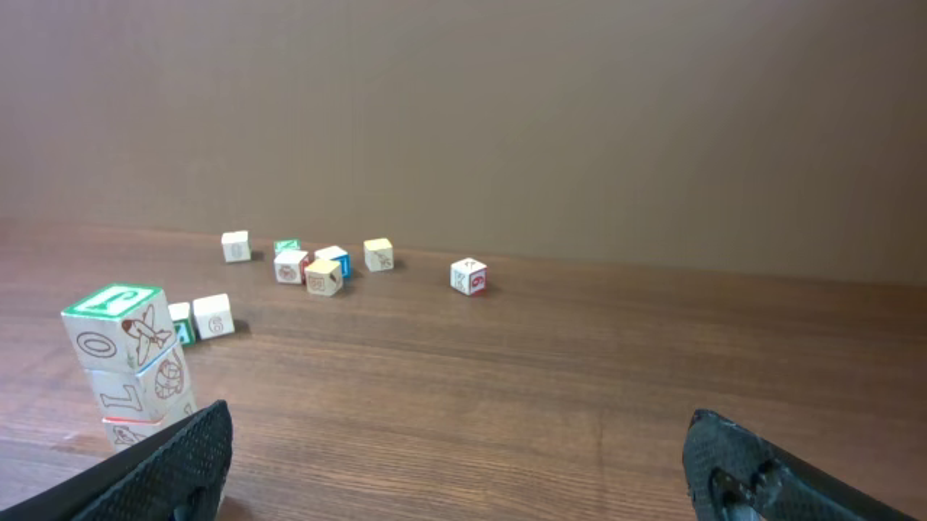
**Question:** how far do I still have to push forward to be even with the pale cube at (210, 306)
Answer in meters. A rough figure will do.
**Answer:** 0.32

**Question:** Where is the pale cube at (210, 306) left-right relative to the gripper fingers, and how far? Answer in meters. A rough figure will do.
**Answer:** 0.24 left

**Question:** sideways offset the green-faced cube at (181, 306) vs gripper
Answer in meters. A rough figure will do.
**Answer:** 0.27 left

